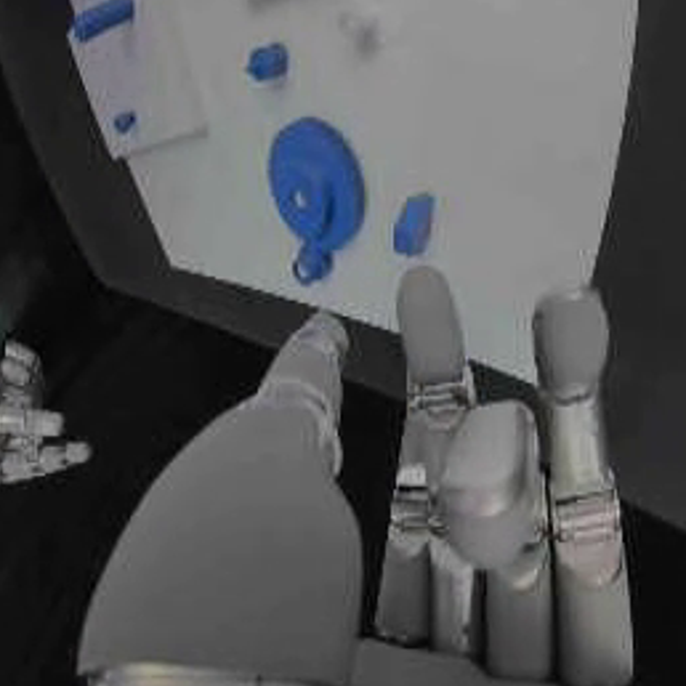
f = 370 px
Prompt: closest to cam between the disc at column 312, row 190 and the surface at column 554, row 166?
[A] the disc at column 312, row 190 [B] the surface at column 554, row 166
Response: B

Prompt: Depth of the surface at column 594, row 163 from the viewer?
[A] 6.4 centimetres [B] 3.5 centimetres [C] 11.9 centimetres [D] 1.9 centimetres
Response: C

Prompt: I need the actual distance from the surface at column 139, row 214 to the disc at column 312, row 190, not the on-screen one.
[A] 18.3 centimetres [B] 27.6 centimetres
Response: B

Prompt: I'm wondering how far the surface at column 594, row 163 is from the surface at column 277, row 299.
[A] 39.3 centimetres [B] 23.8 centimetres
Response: B

